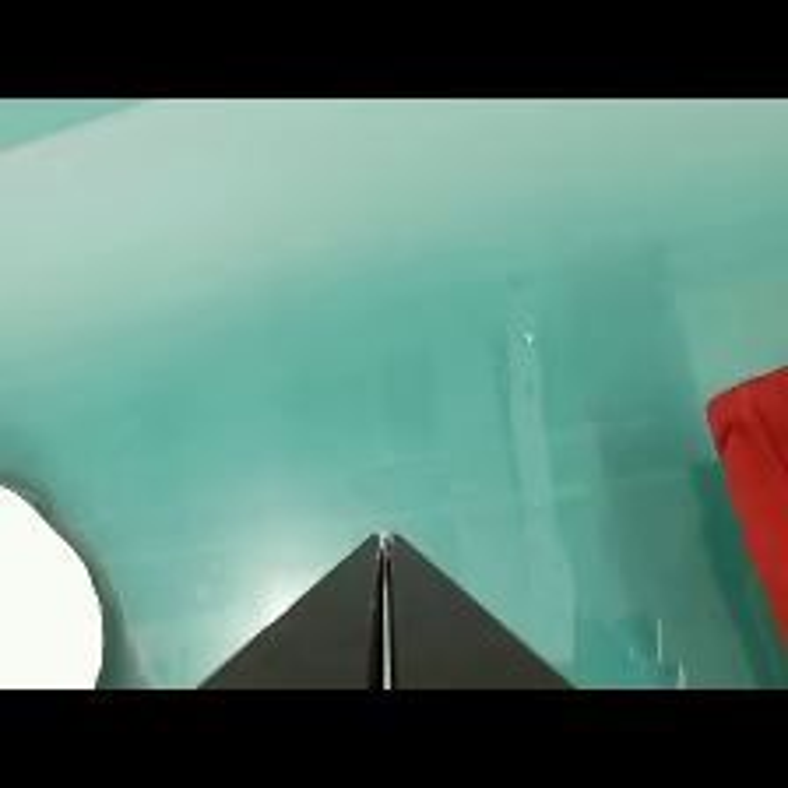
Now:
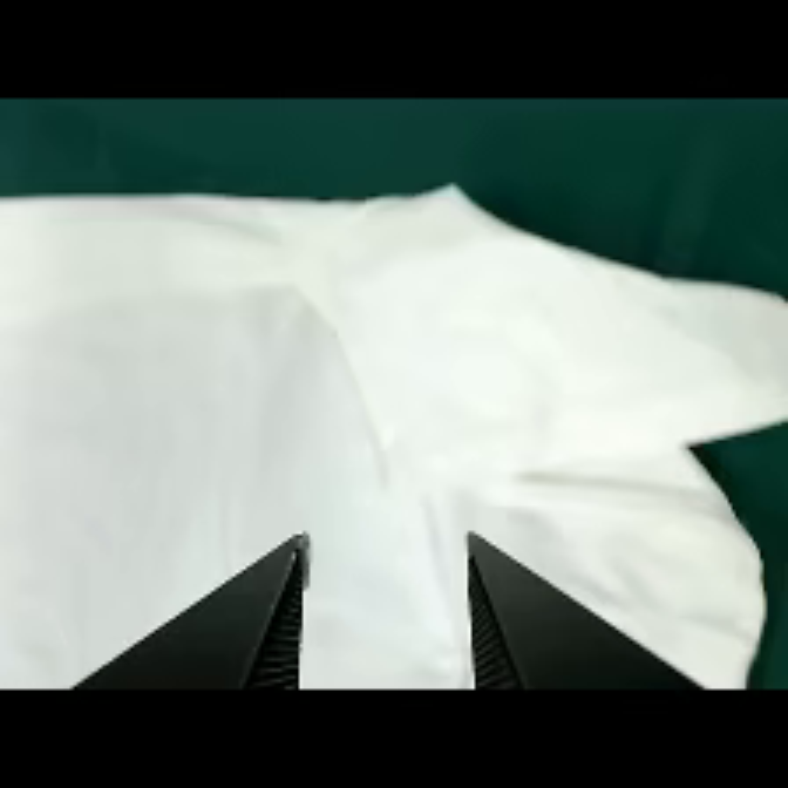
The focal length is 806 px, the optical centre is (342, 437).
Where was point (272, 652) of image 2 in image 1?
on the gripper
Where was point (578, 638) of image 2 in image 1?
on the gripper
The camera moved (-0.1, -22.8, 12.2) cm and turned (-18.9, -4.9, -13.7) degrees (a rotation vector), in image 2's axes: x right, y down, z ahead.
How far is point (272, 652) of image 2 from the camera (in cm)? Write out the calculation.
Match in image 1: it moves with the camera, so can't triangulate
Depth by eye ≈ 13.2 cm
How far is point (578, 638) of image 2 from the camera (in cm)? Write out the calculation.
Match in image 1: it moves with the camera, so can't triangulate
Depth by eye ≈ 12.0 cm
